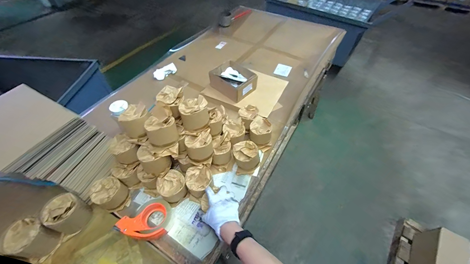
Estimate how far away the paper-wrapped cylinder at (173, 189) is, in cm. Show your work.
Endpoints: (161, 176), (181, 200)
Actual size ≈ 11.3 cm
Apparent size = √((181 − 161)² + (200 − 176)²) = 31 px
Focal length ≈ 200 px
Depth = focal length × actual size / apparent size = 200 × 11.3 / 31 = 72.9 cm
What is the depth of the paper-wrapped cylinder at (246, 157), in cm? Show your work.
Endpoints: (246, 140), (246, 174)
Actual size ≈ 13.3 cm
Apparent size = 174 − 140 = 34 px
Depth = focal length × actual size / apparent size = 200 × 13.3 / 34 = 78.2 cm
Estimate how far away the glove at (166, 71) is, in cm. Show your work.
Endpoints: (154, 77), (175, 65)
Actual size ≈ 14.4 cm
Apparent size = √((175 − 154)² + (77 − 65)²) = 24 px
Depth = focal length × actual size / apparent size = 200 × 14.4 / 24 = 120.0 cm
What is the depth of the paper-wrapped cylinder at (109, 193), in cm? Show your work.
Endpoints: (89, 193), (130, 193)
Actual size ≈ 14.4 cm
Apparent size = 130 − 89 = 41 px
Depth = focal length × actual size / apparent size = 200 × 14.4 / 41 = 70.2 cm
